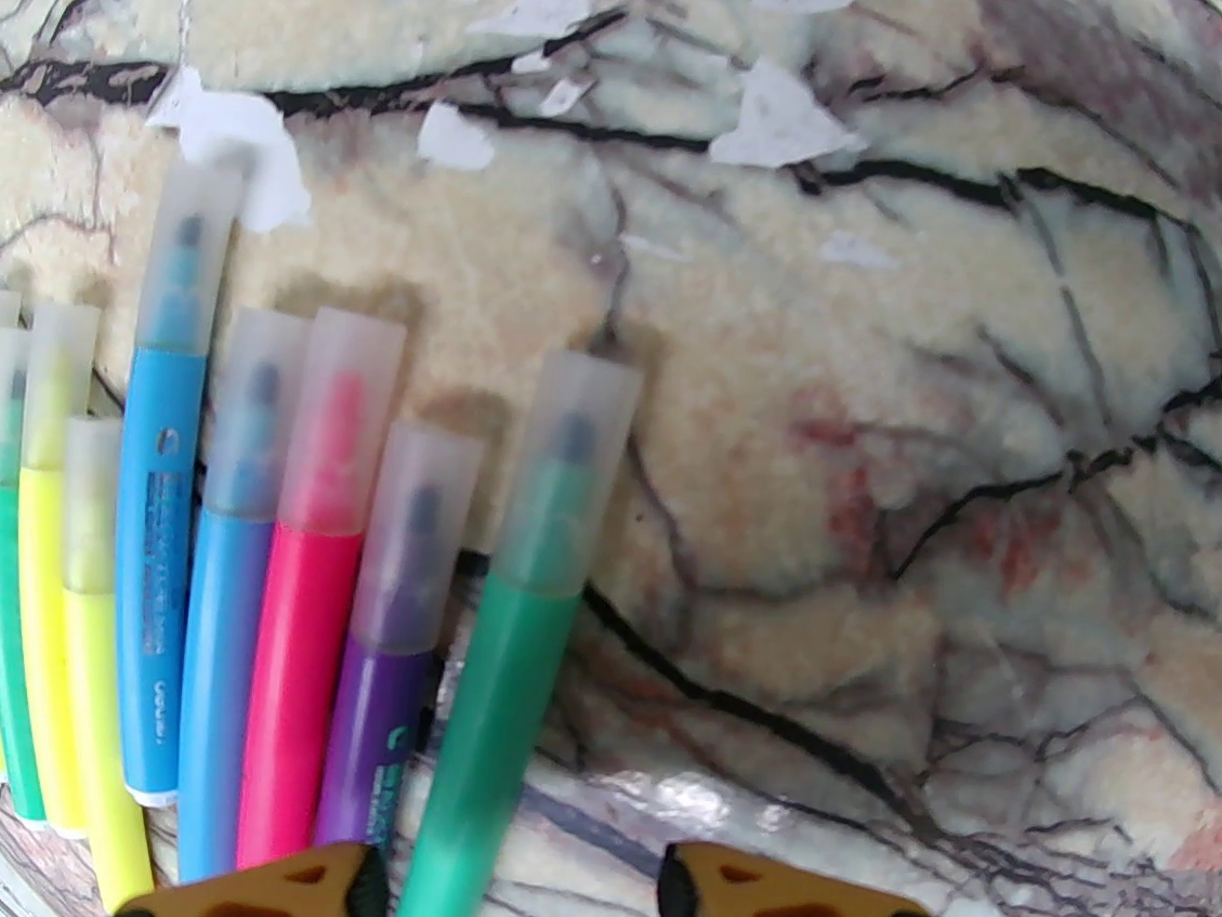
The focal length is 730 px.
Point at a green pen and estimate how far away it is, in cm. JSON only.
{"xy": [486, 678], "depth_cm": 11.1}
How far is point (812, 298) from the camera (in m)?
0.107
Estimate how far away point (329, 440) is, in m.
0.113
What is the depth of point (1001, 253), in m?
0.099
